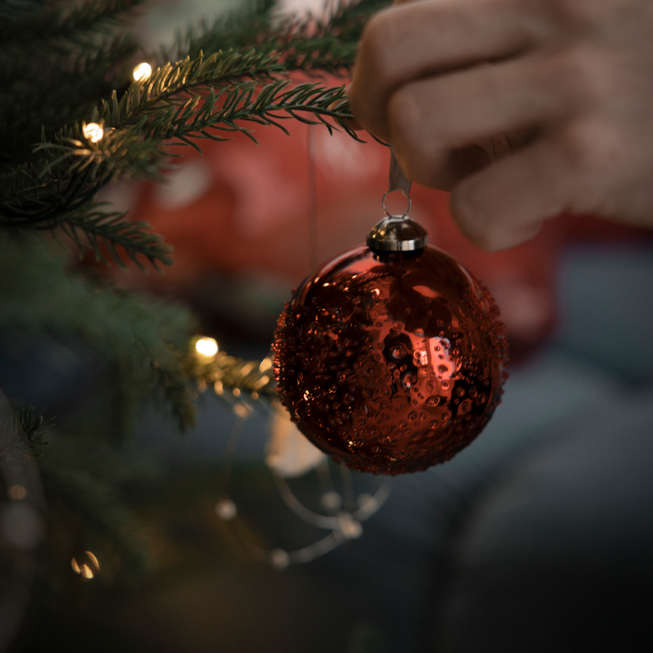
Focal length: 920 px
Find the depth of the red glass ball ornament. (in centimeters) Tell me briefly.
Estimated at 31.0 cm.
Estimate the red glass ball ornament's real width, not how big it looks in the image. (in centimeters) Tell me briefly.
Around 8.0 cm, I'd say.
